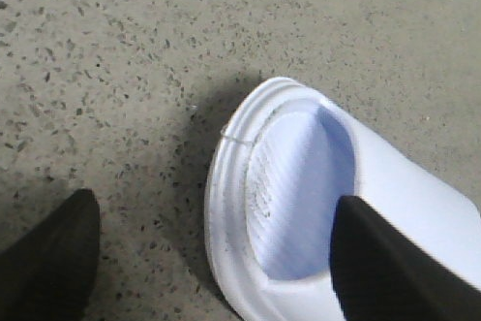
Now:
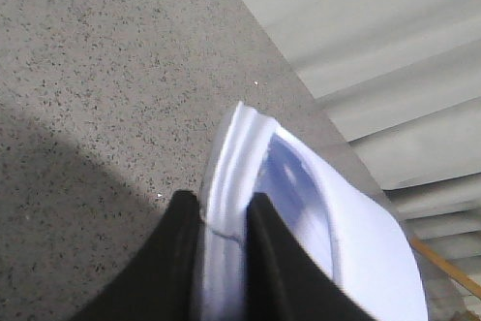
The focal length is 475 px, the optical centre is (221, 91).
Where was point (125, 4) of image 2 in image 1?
[402, 5]
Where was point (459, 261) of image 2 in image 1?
out of view
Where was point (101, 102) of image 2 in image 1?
[379, 113]
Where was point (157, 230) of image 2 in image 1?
on the gripper
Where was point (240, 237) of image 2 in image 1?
moved
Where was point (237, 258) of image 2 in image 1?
moved
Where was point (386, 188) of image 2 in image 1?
out of view
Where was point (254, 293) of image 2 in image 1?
on the gripper
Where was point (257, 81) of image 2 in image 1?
out of view
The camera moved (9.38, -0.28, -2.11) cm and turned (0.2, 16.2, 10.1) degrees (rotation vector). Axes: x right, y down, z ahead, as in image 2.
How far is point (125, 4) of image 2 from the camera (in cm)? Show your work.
Match in image 1: (402, 5)
Lens distortion: small
With the camera's turn undone = (402, 5) rotated by (-0.2, -16.2, -10.1) degrees = (244, -6)
Parallax in x = 244 - 125 = 119 px
Pixels from centre = 244 - 221 = 23 px
Depth = (focal length · move right - pixels from centre · move ahead) / parallax = (475 · 9.38 - 23 · (-2.11)) / 119 = (4455.5 - (-48.53)) / 119 = 4504.03 / 119 = 37.8 cm
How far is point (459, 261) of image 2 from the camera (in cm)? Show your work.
Match in image 1: out of view, so can't triangulate
Depth by eye ≈ 112.0 cm
